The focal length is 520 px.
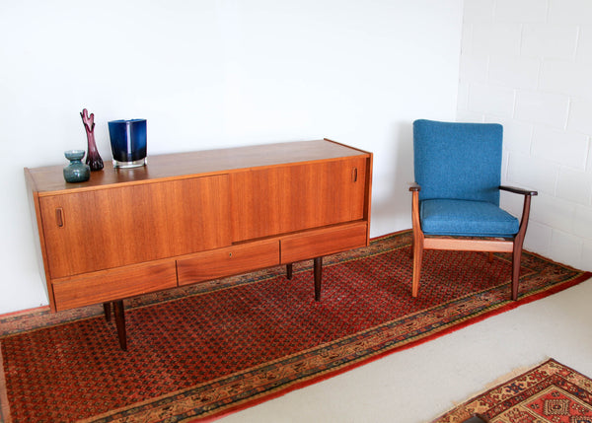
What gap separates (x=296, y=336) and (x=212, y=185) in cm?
83

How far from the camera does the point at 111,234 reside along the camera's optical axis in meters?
2.14

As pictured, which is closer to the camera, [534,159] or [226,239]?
[226,239]

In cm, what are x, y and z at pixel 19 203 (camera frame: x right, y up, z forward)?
(-134, 4, 251)

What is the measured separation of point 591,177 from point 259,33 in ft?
6.90

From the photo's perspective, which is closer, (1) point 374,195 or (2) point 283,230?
(2) point 283,230

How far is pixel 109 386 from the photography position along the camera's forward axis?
2139 mm

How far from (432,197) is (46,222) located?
7.13ft

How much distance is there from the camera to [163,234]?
7.41 feet

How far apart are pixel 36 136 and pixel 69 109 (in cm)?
20

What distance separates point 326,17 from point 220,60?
0.73 meters

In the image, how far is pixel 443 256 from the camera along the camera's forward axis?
340cm

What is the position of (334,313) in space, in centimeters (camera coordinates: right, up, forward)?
(20, -53, 271)

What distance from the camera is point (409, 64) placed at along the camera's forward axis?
347cm

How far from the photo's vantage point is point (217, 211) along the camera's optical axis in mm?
2350

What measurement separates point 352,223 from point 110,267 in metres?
1.23

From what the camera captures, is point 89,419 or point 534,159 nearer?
point 89,419

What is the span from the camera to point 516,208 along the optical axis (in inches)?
138

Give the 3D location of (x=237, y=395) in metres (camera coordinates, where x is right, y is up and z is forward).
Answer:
(-0.24, -0.75, 2.09)

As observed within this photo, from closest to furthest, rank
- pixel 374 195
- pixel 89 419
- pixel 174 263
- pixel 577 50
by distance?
pixel 89 419 < pixel 174 263 < pixel 577 50 < pixel 374 195

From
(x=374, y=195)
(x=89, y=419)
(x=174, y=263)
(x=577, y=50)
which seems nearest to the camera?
(x=89, y=419)

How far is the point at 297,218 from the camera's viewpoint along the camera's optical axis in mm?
2574

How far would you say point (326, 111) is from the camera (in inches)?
127
